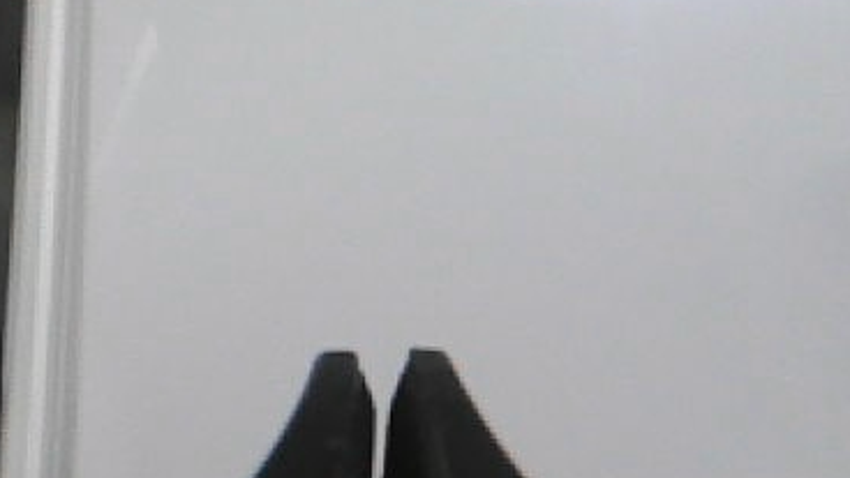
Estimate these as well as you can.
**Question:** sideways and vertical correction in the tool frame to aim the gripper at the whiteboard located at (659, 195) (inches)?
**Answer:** 3.0 inches to the right and 2.1 inches down

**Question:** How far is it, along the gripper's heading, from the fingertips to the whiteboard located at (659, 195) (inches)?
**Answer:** 6.8 inches

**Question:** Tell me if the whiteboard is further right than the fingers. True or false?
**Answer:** true

